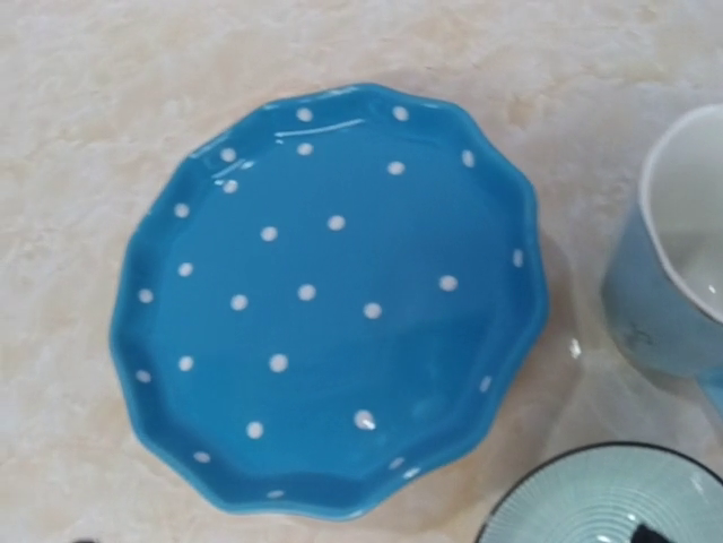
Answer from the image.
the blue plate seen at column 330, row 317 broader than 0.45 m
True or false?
false
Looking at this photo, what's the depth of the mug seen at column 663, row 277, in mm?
162 mm
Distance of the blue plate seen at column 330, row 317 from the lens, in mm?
241 mm
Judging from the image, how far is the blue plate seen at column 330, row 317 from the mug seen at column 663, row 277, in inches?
5.2 in
